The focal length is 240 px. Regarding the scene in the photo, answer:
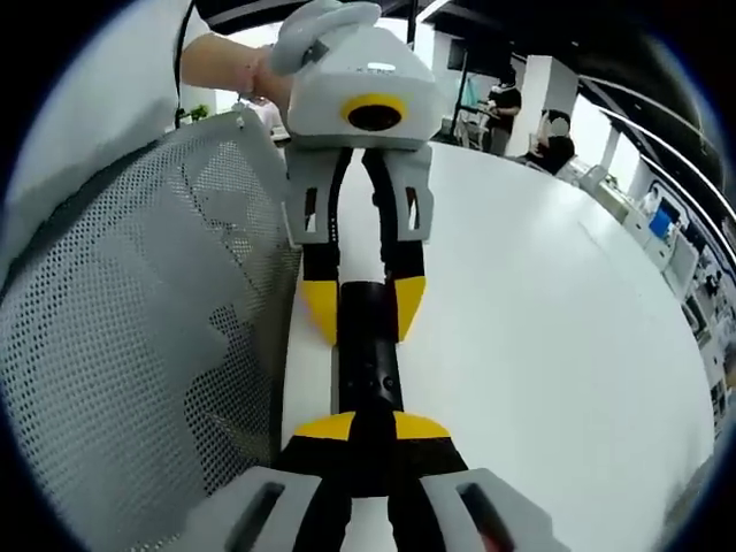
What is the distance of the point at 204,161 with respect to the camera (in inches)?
6.98

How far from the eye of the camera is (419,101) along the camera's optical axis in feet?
0.261

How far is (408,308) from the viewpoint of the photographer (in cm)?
16.0

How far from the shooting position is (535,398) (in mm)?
146

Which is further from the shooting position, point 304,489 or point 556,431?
point 556,431

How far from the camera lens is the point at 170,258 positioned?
0.150 m

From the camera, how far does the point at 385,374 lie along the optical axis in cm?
14.3

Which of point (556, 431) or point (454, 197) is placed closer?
point (556, 431)

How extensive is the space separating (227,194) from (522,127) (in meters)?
4.146

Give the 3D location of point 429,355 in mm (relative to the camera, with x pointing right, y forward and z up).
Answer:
(44, 170, -44)

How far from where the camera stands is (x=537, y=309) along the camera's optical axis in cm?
20.7

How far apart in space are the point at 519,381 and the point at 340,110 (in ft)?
0.689

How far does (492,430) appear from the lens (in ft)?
0.431

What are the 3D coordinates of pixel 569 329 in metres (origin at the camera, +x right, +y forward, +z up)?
(0.214, 0.192, -0.036)

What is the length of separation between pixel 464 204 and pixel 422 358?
0.282m

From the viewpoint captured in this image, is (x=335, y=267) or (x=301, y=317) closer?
(x=335, y=267)

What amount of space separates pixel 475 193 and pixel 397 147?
32.5 centimetres

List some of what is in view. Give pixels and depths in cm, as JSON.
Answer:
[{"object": "remote", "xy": [370, 366], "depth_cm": 14.4}]
